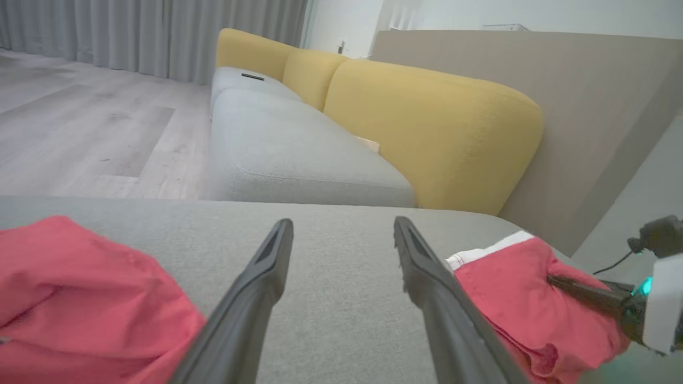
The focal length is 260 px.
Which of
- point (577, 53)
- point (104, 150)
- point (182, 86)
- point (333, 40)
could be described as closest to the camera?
point (577, 53)

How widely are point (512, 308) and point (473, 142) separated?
1.809 ft

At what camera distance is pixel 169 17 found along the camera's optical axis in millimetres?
2715

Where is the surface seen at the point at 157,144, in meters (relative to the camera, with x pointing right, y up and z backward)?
(-0.962, 0.311, -1.341)

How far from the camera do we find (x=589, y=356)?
0.769 ft

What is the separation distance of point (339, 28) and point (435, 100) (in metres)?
1.872

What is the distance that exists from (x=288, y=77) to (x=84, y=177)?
188.0 cm

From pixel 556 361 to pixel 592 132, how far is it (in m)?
0.782

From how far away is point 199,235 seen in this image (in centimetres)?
29.1

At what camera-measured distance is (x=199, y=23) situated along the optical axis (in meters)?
2.844

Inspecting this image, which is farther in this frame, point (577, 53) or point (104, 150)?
point (104, 150)

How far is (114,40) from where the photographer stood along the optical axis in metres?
2.597

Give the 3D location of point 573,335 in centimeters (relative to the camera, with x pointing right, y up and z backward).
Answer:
(23.6, -13.4, -25.4)

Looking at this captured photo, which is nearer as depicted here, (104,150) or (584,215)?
(584,215)

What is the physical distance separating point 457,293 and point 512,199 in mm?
996

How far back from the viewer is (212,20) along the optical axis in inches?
113.42

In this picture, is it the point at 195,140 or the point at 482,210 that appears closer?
the point at 482,210

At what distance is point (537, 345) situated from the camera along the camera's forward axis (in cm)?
24.3

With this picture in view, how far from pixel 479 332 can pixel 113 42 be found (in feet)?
12.857

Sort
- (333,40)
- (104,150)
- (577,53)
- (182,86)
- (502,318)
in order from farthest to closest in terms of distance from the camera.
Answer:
(182,86)
(333,40)
(104,150)
(577,53)
(502,318)

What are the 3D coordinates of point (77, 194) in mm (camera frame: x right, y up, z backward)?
(-886, 33, -838)

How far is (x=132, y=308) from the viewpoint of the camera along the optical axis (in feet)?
0.468

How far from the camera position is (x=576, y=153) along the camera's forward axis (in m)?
0.736
